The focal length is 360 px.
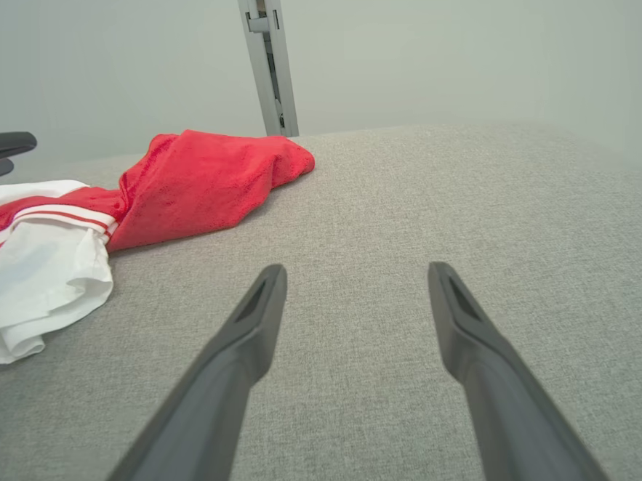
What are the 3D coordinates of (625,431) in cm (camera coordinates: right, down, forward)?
(15.6, 9.8, 16.9)

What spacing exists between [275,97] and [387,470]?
824mm

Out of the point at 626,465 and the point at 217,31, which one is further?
the point at 217,31

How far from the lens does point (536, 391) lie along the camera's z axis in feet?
0.209

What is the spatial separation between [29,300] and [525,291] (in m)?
0.334

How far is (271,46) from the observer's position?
794 mm

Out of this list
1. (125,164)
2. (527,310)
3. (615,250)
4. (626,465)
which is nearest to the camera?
(626,465)

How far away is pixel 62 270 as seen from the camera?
0.264 m

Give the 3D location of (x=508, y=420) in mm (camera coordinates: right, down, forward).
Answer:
(34, 32, 61)

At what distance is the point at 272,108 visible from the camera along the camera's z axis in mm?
857

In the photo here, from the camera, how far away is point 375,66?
80.2 centimetres

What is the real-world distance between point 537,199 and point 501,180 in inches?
1.67

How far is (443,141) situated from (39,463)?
46.6 centimetres

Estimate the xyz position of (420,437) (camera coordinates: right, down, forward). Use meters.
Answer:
(0.051, 0.101, 0.179)

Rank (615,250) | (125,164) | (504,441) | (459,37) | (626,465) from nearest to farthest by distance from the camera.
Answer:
(504,441) → (626,465) → (615,250) → (125,164) → (459,37)

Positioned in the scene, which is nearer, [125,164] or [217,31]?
[125,164]

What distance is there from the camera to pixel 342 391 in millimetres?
198

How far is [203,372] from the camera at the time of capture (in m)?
0.072

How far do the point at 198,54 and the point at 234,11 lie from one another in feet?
0.388

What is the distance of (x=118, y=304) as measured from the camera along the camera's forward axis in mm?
258

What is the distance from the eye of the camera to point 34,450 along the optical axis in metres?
0.194

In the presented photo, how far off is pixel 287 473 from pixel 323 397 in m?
0.040
